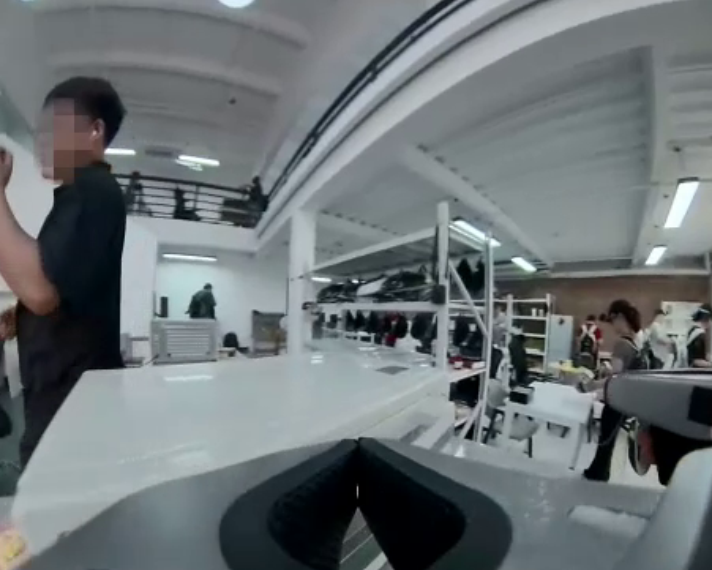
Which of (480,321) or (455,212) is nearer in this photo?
(480,321)

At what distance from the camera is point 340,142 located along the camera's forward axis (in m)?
2.108

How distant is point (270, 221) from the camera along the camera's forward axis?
4172 mm

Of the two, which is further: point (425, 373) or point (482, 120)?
point (482, 120)

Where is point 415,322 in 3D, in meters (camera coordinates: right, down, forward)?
(0.544, 0.338, 2.108)

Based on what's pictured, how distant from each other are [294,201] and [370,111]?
1.652m

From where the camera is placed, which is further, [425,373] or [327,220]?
[327,220]

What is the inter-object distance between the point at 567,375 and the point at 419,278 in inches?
108.74

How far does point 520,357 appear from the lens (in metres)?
2.865

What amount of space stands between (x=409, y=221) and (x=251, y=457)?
4024 millimetres

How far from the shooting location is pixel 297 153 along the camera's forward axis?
149.67 inches

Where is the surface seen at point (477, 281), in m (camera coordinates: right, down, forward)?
(0.904, -0.040, 1.682)

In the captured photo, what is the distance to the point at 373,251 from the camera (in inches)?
70.32

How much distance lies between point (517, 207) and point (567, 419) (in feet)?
8.878

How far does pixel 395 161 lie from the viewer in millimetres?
1997

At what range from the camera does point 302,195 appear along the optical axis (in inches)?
111.86

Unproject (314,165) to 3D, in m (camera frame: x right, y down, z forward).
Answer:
(-0.436, -1.298, 2.474)

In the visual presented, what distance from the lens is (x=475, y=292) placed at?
5.458 ft

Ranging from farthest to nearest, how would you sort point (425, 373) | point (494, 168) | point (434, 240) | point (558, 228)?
point (558, 228) > point (494, 168) > point (434, 240) > point (425, 373)

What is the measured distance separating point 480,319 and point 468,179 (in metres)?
1.778

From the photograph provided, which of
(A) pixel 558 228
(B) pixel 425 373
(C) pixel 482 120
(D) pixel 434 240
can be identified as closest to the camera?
(B) pixel 425 373

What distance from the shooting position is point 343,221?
3822 mm

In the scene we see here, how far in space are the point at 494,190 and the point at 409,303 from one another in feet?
7.080
